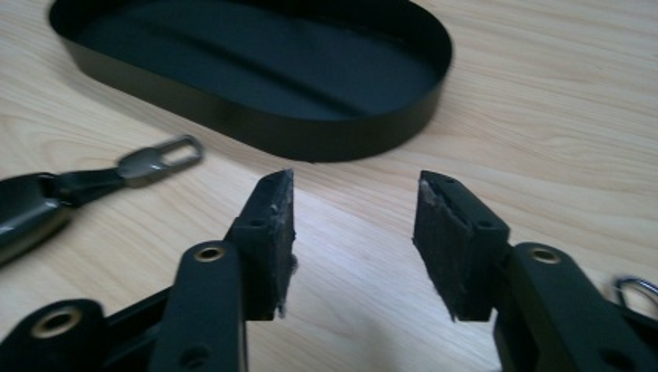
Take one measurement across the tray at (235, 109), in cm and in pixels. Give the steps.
Physical size ≈ 23.3 cm
Edge pixels: (98, 81), (443, 81)
Size in pixels = 443 - 98 = 345 px
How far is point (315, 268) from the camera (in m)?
0.145
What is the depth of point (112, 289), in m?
0.139
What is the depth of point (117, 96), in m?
0.221
